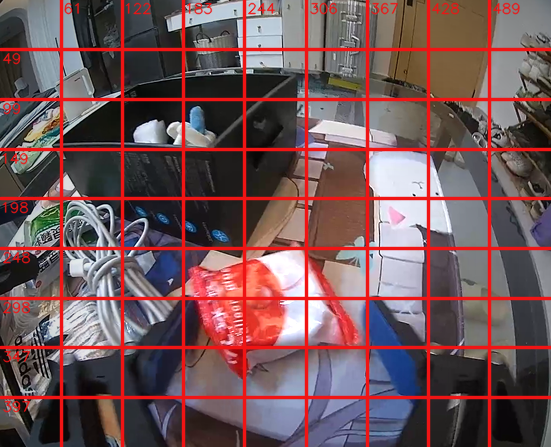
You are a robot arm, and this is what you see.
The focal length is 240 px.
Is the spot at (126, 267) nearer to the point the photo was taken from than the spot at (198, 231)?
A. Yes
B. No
A. Yes
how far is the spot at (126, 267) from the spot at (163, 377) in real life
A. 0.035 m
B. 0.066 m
B. 0.066 m
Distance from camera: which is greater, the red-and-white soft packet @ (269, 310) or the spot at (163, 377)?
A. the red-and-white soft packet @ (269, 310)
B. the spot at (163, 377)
A. the red-and-white soft packet @ (269, 310)
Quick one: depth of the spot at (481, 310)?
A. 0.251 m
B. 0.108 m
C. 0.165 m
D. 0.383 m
B. 0.108 m
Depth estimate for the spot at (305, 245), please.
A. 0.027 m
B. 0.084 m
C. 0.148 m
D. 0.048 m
C. 0.148 m
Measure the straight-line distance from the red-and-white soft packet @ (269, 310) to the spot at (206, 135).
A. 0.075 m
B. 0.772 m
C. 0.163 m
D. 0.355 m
C. 0.163 m
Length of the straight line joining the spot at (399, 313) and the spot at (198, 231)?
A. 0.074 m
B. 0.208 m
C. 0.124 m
C. 0.124 m
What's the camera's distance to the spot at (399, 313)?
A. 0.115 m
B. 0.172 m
A. 0.115 m
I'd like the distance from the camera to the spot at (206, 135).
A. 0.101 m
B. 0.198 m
B. 0.198 m
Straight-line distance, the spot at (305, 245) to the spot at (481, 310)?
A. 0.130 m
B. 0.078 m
A. 0.130 m
